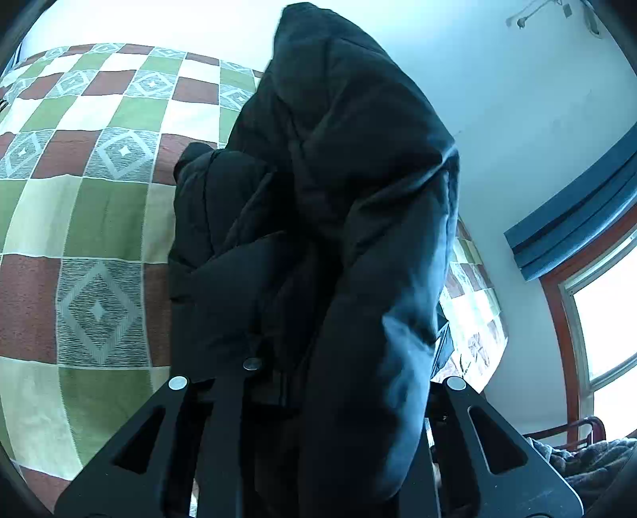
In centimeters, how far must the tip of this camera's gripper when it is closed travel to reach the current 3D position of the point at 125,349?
17.9

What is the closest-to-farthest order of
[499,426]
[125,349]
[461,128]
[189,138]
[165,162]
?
[499,426] < [125,349] < [165,162] < [189,138] < [461,128]

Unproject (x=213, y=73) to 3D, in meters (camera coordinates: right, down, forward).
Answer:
(-0.252, -0.440, 0.428)

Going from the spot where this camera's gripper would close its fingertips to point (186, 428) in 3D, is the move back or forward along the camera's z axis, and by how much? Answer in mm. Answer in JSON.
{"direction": "back", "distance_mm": 81}

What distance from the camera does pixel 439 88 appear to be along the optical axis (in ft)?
2.523

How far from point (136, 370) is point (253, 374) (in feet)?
0.562

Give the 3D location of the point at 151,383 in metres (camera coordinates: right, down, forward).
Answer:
(-0.145, 0.109, 0.157)

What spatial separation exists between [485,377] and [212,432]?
27.83 inches

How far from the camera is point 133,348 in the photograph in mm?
162

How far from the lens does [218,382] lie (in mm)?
66

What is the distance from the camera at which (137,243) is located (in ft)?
0.686

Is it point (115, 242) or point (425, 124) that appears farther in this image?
point (115, 242)

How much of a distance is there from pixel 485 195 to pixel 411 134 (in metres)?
1.166

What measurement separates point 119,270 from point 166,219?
0.084 m

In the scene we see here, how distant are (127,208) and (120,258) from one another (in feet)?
0.215

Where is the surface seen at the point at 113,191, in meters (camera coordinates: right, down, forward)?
(-0.245, -0.080, 0.209)

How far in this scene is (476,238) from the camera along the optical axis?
0.987 m

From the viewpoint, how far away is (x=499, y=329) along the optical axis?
709mm

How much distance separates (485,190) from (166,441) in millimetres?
1276

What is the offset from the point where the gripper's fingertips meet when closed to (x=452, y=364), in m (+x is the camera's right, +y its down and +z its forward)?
(0.275, 0.185, 0.290)

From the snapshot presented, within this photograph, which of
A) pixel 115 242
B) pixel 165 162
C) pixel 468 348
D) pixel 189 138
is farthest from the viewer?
pixel 468 348

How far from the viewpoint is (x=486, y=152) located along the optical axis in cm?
91.6

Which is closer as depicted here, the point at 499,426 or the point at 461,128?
the point at 499,426

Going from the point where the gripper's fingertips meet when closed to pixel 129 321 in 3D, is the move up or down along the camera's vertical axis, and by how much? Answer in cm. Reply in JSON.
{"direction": "down", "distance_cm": 2.3}

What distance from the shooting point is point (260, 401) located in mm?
65

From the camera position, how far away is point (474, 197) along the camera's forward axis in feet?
3.251

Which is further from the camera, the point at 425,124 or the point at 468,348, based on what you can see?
the point at 468,348
